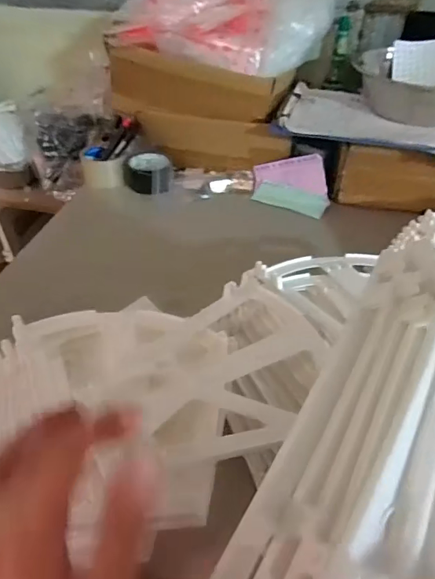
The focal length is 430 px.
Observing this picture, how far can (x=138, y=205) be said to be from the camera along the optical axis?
2.578 ft

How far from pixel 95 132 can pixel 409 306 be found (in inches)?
34.06

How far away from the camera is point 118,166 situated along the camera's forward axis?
0.854 meters

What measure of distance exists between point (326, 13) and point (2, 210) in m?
0.752

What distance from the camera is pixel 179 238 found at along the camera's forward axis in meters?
0.742

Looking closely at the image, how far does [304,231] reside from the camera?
760mm

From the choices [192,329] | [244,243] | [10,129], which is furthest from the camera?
[10,129]

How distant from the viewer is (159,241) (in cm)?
73.0

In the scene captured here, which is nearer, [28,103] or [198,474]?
[198,474]

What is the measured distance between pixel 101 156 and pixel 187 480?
27.44 inches

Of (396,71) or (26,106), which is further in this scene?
(26,106)

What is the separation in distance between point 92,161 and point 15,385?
543 mm

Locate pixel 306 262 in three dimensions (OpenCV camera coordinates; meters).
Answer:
(0.113, -0.031, 0.564)

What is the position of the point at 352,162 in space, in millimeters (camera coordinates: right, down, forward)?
(229, -211, 767)

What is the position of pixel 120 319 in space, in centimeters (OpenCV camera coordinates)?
(-10.6, 3.5, 46.7)

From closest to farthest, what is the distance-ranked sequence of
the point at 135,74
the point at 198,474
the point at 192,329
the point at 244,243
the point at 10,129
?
the point at 198,474, the point at 192,329, the point at 244,243, the point at 135,74, the point at 10,129

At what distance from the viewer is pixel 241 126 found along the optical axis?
80.9 cm

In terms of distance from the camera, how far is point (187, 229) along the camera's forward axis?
761mm

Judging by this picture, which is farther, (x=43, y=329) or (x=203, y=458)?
(x=43, y=329)

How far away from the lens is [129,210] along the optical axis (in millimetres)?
770

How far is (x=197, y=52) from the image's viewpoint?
2.553ft

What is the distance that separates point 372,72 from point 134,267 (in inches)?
21.66

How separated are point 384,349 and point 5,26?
1187 millimetres
